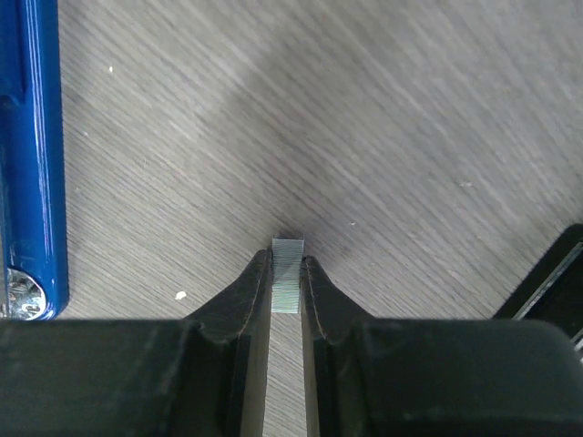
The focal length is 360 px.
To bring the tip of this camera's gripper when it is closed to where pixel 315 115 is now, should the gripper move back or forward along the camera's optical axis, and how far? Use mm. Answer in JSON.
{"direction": "back", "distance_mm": 19}

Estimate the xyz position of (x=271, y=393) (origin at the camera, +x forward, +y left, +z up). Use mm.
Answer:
(192, 11, -95)

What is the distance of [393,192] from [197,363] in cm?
11.7

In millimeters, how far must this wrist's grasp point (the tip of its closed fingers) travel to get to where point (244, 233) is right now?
21

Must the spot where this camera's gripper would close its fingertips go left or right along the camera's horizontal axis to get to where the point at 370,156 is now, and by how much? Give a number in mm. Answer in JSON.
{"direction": "right", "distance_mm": 33}

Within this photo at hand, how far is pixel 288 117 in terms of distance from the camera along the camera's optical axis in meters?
0.130

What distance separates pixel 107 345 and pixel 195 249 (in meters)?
0.123

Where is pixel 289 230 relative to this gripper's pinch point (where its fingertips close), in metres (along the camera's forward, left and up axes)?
(0.001, -0.001, 0.013)

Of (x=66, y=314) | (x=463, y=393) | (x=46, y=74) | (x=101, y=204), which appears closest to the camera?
(x=463, y=393)

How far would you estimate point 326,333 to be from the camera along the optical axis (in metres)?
0.068

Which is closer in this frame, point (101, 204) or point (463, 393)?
point (463, 393)

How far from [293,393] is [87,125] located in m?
0.163

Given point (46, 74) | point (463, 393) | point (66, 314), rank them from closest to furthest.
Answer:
point (463, 393) → point (46, 74) → point (66, 314)

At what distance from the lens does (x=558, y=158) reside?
5.50 inches

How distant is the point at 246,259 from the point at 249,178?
0.122ft

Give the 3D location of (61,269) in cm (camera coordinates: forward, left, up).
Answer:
(15.0, 9.9, -2.2)

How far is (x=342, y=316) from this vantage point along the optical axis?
3.19 inches

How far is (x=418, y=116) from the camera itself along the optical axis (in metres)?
0.131

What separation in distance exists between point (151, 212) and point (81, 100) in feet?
0.156

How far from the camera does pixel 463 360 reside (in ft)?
0.104

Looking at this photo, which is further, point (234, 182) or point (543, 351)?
point (234, 182)

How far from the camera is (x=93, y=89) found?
0.408 ft

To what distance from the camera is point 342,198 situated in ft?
0.474

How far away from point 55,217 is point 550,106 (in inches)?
7.64

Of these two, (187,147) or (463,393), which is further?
(187,147)

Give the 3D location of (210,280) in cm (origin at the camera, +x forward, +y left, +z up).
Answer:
(16.0, 3.7, -2.8)

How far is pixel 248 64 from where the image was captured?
0.122m
